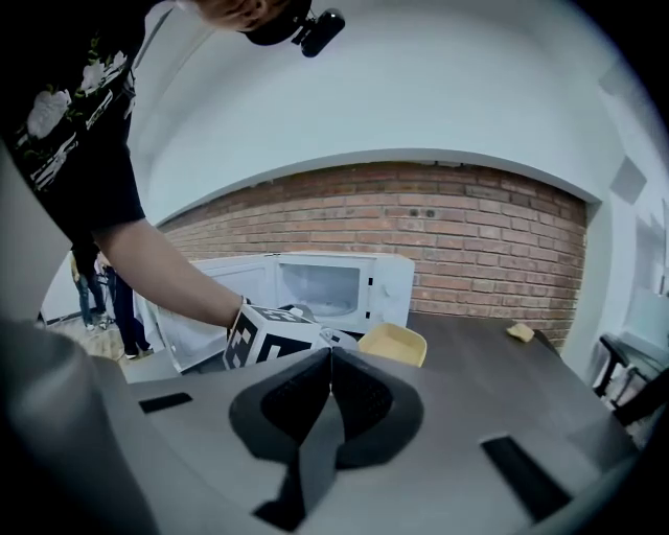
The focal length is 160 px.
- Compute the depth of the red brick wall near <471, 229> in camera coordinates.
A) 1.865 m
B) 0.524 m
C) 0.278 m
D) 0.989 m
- B
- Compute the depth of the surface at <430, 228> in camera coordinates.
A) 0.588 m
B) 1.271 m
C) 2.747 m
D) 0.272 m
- A
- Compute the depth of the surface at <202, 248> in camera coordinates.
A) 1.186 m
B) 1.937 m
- A
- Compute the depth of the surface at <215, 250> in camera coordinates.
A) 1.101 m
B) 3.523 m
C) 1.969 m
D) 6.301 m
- A
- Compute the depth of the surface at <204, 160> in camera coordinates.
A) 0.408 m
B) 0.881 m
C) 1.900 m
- B
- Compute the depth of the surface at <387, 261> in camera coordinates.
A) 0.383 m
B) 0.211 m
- A
